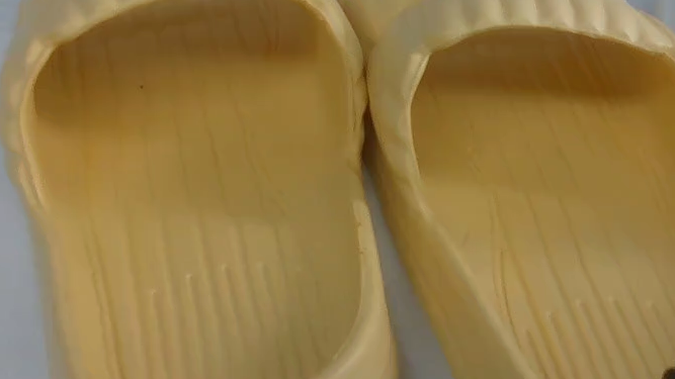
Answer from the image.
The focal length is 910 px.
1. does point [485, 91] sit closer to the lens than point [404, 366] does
No.
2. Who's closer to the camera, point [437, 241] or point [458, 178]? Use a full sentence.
Between point [458, 178] and point [437, 241], the nearer to the camera turns out to be point [437, 241].
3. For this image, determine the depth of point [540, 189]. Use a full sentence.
Point [540, 189] sits 26.3 centimetres from the camera.
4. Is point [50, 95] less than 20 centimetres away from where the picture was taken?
No.
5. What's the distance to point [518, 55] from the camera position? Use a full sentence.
From where the picture was taken, point [518, 55] is about 29.3 centimetres away.
